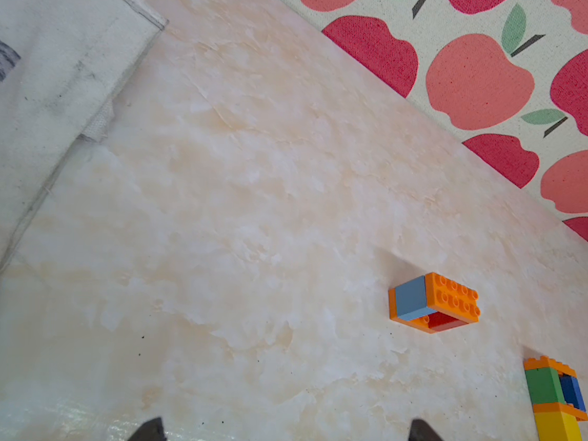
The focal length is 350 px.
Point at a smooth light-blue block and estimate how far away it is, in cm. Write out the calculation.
Location: (410, 292)
Opposite edges: (407, 282), (417, 318)
Size in the image = √((417 - 407)² + (318 - 282)²) = 37 px
Real size ≈ 3.5 cm
Distance from the camera = focal length × real size / size in the image = 350 × 3.5 / 37 = 33.1 cm
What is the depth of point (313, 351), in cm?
30.8
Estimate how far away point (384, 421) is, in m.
0.32
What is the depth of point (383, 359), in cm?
34.7
